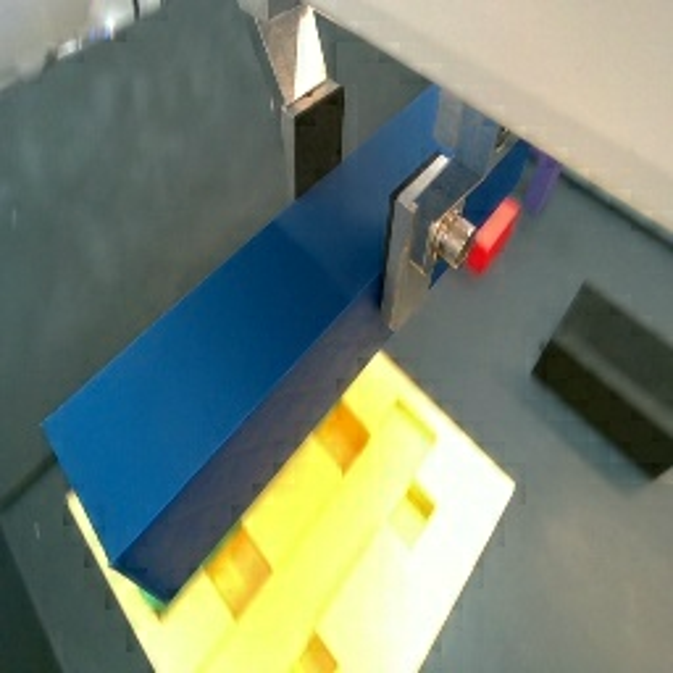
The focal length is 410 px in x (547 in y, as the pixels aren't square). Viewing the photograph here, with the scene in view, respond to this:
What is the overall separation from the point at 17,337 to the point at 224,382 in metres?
0.317

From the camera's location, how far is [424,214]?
11.5 cm

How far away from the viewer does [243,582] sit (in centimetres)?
27.2

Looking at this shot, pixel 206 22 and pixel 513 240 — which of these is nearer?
pixel 206 22

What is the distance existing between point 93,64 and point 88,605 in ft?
1.108

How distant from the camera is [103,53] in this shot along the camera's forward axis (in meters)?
0.362

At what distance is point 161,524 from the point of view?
0.103 metres

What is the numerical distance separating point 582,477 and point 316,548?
0.242 meters

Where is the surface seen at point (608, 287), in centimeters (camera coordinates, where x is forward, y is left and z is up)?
(45.0, -30.9, 4.3)

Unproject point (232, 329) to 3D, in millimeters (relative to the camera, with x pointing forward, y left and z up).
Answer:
(127, 29, 2)

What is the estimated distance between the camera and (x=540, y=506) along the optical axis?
346mm

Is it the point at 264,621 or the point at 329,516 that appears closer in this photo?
the point at 264,621

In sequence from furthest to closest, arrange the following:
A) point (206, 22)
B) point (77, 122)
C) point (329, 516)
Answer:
1. point (206, 22)
2. point (77, 122)
3. point (329, 516)

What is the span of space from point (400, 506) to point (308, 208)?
20.1 centimetres

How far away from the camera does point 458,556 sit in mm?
276

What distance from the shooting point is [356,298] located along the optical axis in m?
0.135

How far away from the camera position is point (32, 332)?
344 mm

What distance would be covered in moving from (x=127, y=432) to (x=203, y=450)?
0.021 metres

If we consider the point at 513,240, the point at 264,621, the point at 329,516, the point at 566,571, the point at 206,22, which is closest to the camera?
the point at 264,621

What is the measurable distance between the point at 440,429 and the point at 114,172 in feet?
1.086

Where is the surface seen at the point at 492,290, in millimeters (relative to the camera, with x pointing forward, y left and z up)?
(448, -179, 40)

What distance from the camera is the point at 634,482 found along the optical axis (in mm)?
354

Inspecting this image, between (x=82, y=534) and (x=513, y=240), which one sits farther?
(x=513, y=240)
